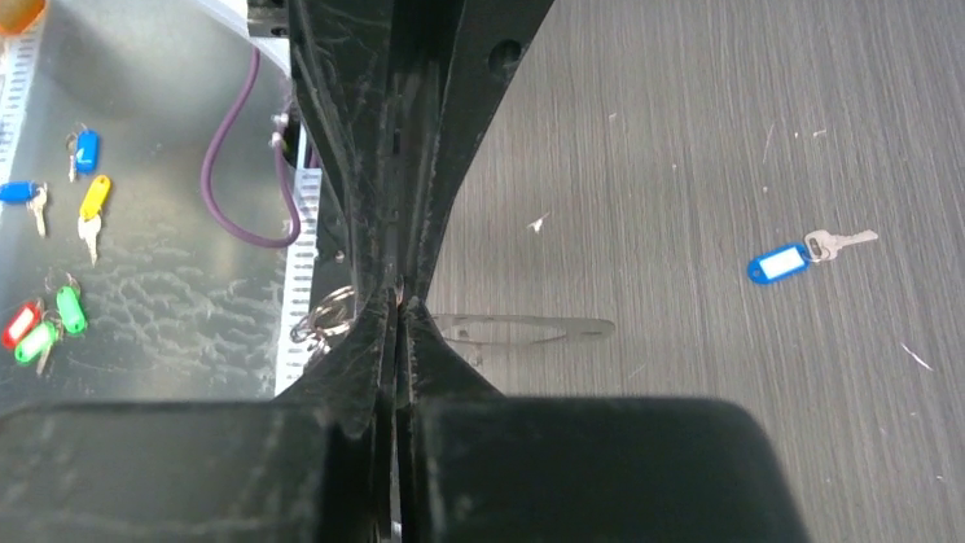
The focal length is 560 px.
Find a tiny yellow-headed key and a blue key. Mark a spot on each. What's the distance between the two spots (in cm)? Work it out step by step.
Tiny yellow-headed key: at (101, 183), depth ≈ 57.8 cm
Blue key: at (788, 261), depth ≈ 44.0 cm
Gap in the image plane ≈ 62.4 cm
Depth gap = 57.8 - 44.0 = 13.8 cm
Total distance = √(gap in the image plane² + depth gap²) = √(62.4² + 13.8²) = 63.9 cm
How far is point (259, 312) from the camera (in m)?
0.52
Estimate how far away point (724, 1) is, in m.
0.51
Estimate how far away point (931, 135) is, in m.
0.45
